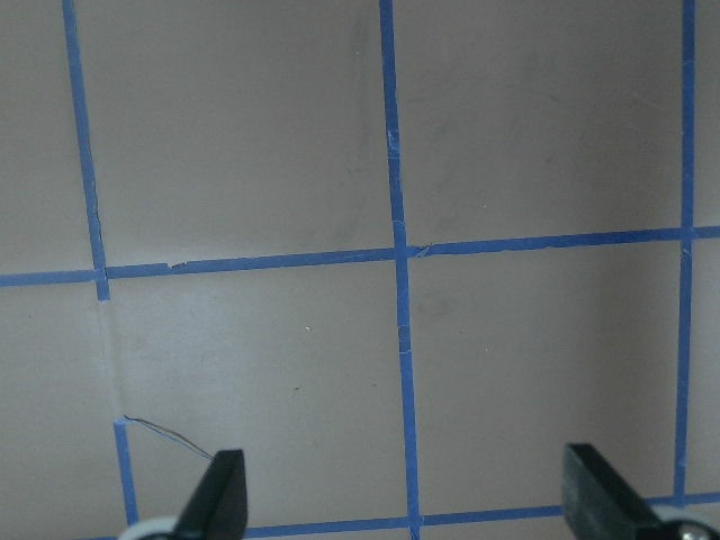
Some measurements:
Question: How far away does the point at x=372, y=303 sit from the point where this was shot?
A. 68 cm
B. 28 cm
C. 43 cm
Answer: C.

Question: How far away does the point at x=293, y=423 sit from the point where this was shot?
A. 45 cm
B. 88 cm
Answer: A.

Question: How far away does the point at x=347, y=422 sit from the point where this was shot?
A. 45 cm
B. 90 cm
C. 179 cm
D. 22 cm
Answer: A.

Question: How far away does the point at x=502, y=251 sit from the point where this was shot?
A. 43 cm
B. 62 cm
Answer: A.

Question: How far away does the point at x=243, y=387 sit from the point where this was shot?
A. 91 cm
B. 44 cm
Answer: B.

Question: How far away does the point at x=275, y=318 sit from the point where this was shot?
A. 43 cm
B. 88 cm
C. 21 cm
D. 179 cm
Answer: A.

